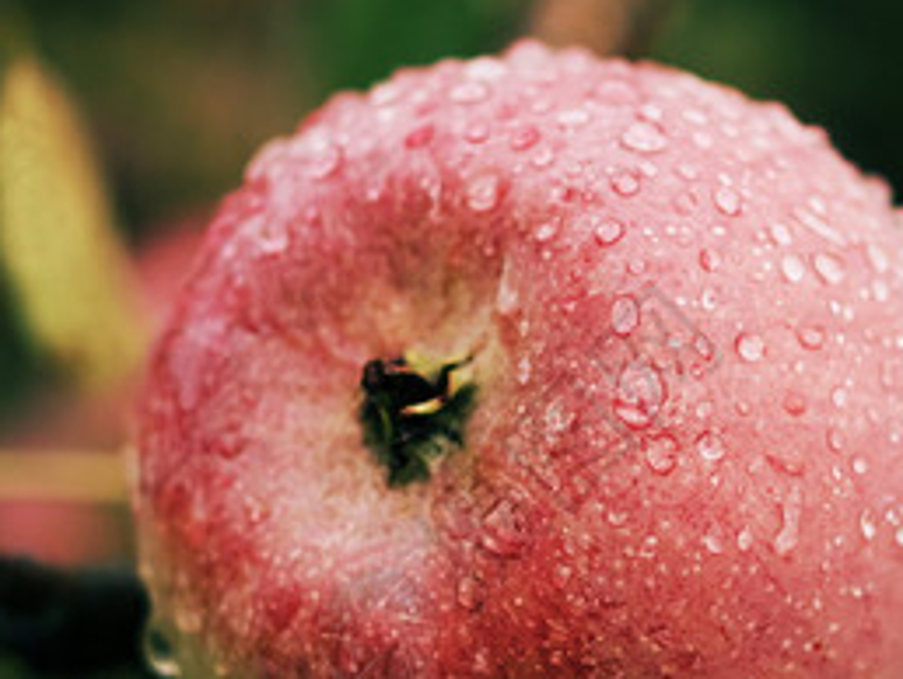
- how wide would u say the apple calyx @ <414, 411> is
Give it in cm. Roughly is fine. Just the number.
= 1
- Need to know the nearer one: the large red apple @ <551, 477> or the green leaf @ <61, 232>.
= large red apple
